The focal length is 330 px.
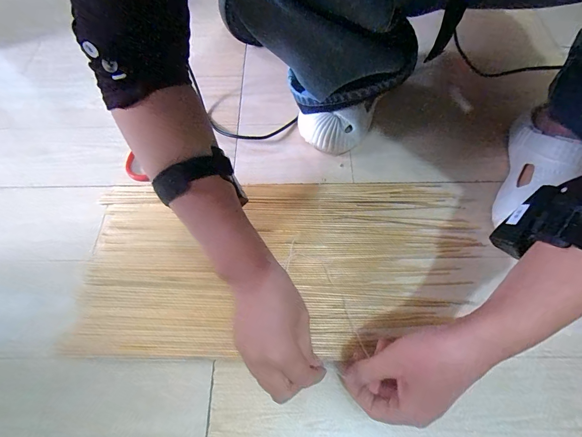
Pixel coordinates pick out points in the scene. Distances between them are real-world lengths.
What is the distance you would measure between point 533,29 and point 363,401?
66.5 cm

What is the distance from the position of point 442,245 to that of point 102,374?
437 millimetres

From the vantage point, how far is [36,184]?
1.606ft

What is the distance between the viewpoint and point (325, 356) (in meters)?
0.360

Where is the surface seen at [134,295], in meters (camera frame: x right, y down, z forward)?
(-0.195, 0.096, 0.403)

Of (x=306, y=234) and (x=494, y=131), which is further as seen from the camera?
(x=494, y=131)

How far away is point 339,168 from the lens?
1.594ft

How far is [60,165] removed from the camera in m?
0.500

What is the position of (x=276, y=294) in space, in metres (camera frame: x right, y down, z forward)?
(-0.014, 0.071, 0.303)

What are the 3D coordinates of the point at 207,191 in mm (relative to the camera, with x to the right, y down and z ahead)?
(-76, -25, 296)

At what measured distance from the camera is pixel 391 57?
0.434m

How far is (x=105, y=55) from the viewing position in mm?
257

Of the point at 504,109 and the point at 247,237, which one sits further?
the point at 504,109

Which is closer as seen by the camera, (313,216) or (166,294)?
(166,294)

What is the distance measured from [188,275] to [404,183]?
12.79 inches

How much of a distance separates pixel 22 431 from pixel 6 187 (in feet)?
1.115

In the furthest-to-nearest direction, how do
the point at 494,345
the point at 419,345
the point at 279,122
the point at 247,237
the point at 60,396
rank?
the point at 279,122 > the point at 60,396 > the point at 247,237 > the point at 419,345 > the point at 494,345

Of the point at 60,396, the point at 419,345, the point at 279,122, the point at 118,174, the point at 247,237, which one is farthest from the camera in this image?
the point at 279,122

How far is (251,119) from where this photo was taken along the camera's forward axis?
54.8 cm

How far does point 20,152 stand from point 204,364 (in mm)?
452

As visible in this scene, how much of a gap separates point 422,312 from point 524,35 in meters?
0.528

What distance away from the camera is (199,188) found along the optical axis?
294 millimetres

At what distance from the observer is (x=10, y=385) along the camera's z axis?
0.370 m
